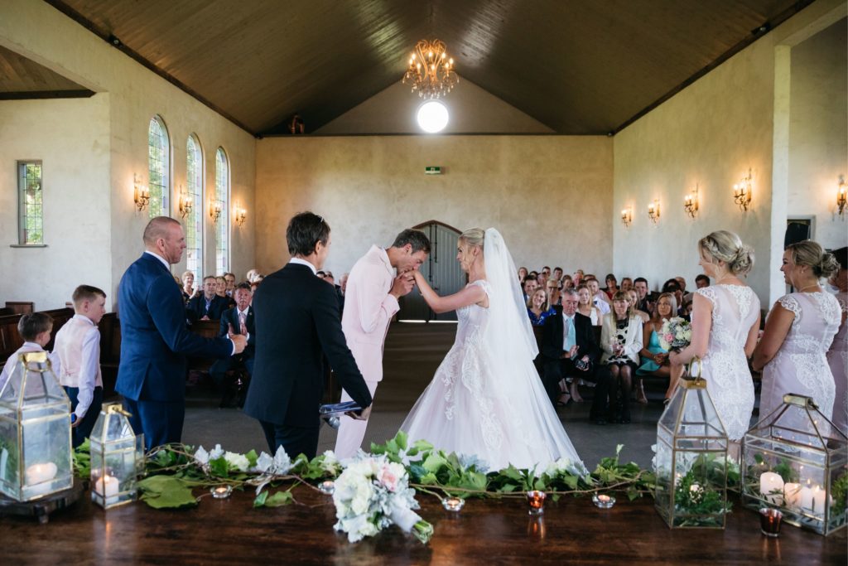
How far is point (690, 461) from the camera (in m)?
1.593
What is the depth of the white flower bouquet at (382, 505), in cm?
152.3
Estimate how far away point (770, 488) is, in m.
1.657
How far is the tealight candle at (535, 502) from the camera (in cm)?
168.8
